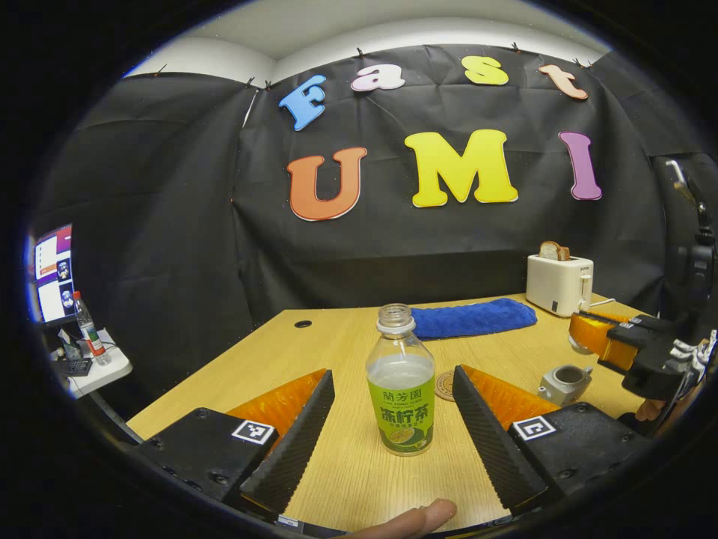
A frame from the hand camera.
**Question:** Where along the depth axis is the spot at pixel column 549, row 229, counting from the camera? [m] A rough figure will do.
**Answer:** approx. 0.57 m

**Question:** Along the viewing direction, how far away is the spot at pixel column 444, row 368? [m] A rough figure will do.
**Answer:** approx. 0.34 m

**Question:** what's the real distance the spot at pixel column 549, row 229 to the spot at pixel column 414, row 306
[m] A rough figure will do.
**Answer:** approx. 0.54 m

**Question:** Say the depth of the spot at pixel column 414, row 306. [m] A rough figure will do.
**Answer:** approx. 0.69 m

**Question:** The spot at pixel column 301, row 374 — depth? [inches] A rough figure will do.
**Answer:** approx. 15 in

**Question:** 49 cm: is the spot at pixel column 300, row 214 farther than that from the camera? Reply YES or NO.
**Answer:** YES

